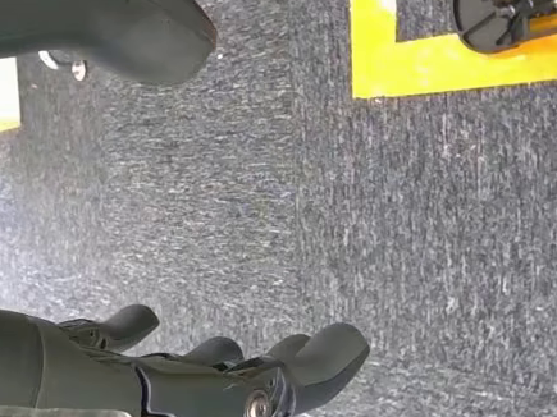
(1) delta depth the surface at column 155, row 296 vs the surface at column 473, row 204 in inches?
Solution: 16.6 inches.
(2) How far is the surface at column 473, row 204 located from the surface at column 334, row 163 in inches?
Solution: 7.5 inches.
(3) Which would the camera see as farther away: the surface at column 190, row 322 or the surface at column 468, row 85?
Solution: The surface at column 190, row 322.
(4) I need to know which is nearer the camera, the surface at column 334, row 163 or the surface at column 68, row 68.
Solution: The surface at column 334, row 163.
